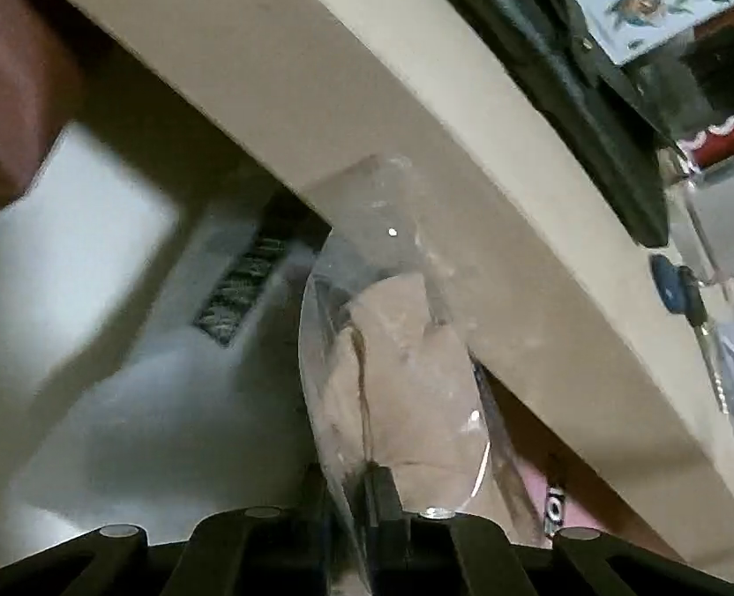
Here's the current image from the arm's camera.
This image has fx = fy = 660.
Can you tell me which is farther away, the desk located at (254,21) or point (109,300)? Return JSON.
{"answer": "point (109,300)"}
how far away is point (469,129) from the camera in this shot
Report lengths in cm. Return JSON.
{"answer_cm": 16}
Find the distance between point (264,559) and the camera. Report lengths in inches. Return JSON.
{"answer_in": 4}
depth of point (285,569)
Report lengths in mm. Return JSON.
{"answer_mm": 91}
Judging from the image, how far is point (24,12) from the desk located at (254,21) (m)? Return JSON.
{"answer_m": 0.07}
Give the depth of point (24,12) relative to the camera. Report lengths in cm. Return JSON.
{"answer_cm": 15}
